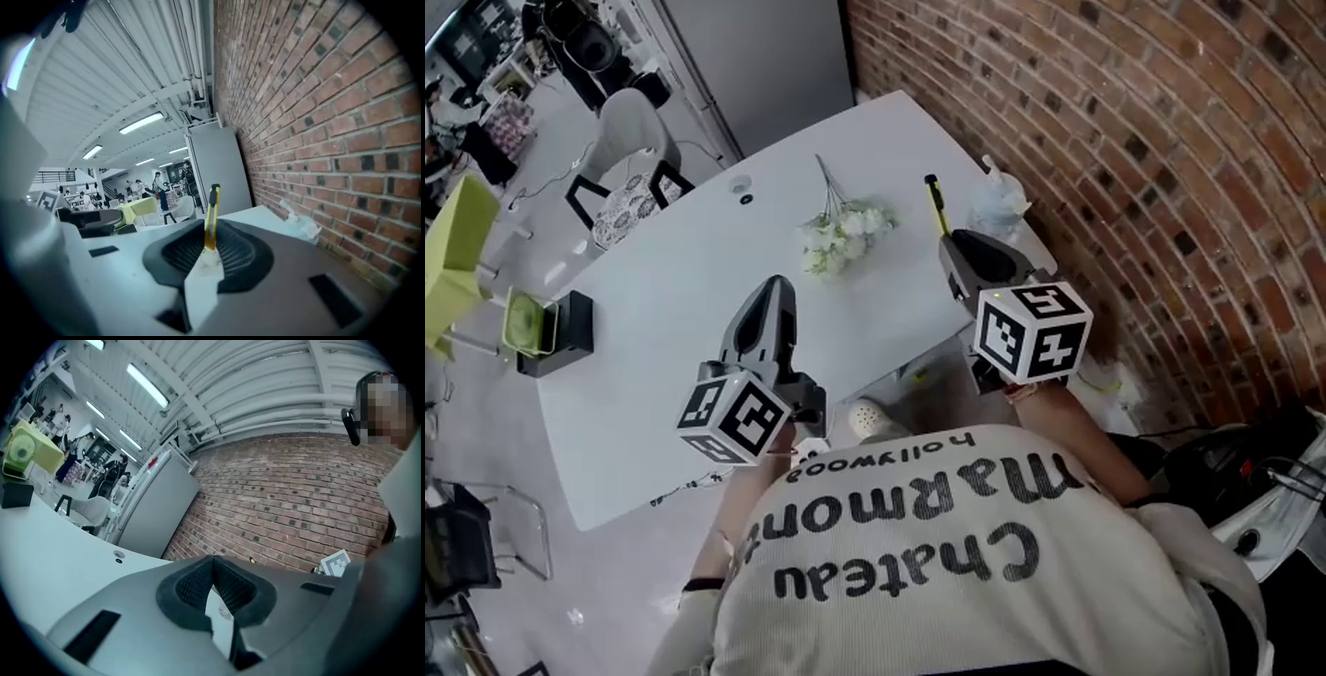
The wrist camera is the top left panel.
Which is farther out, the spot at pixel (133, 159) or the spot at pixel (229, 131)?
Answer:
spot at pixel (133, 159)
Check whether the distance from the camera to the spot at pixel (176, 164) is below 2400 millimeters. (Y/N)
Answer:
N.
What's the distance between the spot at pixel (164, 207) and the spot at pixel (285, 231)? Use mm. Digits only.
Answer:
3834
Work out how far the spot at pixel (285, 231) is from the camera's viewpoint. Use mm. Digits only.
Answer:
309
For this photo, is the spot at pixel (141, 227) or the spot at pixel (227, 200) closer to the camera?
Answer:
spot at pixel (141, 227)
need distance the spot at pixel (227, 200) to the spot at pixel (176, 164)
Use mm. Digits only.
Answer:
3665
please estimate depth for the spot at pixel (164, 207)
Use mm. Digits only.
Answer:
3358
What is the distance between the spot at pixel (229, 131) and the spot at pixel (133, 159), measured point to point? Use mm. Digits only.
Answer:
4599
